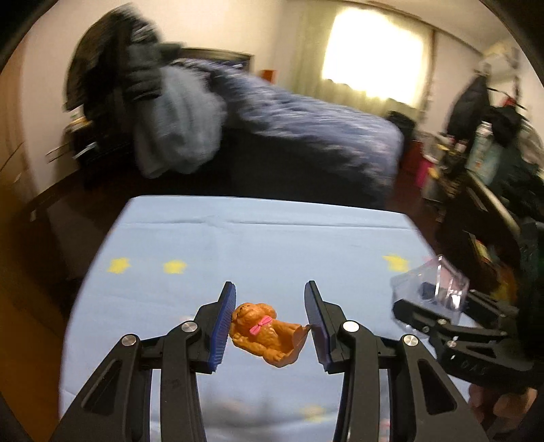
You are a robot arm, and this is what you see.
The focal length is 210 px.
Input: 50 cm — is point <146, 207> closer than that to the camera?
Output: yep
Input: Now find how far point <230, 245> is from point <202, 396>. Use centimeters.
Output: 19.0 cm
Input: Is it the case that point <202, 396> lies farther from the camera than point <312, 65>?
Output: nope
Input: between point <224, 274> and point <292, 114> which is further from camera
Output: point <292, 114>
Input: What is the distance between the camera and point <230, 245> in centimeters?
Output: 27.6 cm
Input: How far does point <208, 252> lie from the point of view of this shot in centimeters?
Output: 26.1 cm
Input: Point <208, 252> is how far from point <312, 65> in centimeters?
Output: 349.4 cm
